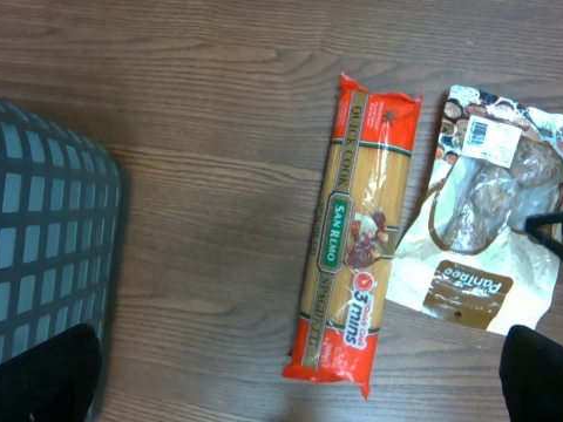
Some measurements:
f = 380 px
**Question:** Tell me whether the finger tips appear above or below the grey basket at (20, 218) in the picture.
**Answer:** Below.

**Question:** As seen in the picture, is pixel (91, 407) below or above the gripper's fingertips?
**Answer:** Below.

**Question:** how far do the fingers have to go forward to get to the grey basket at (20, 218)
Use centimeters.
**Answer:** 15.1 centimeters.

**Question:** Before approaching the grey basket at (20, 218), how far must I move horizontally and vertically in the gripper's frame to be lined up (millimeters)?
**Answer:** Left by 181 millimeters, down by 41 millimeters.

